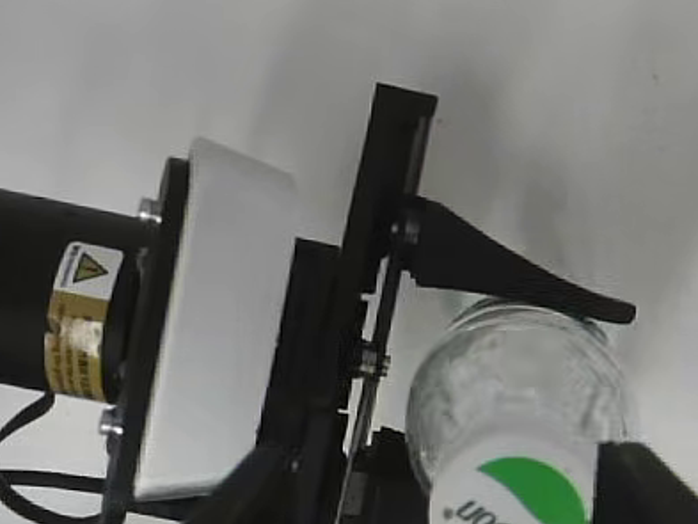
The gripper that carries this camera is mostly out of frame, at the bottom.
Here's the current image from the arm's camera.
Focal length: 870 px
Input: Say how far the tool tip is from the white cap @ (510, 500). No need to be exact. Tell me briefly.
Output: The gap is 4cm.
Input: Quick check: fingertips to the bottle @ (517, 393), along the approach axis, how far? No need to be exact. Tell me briefly.
Output: 9cm along the approach axis.
Input: With respect to the gripper, is the bottle @ (517, 393) located on the left or on the right? Tell me briefly.
Output: Easy: right.
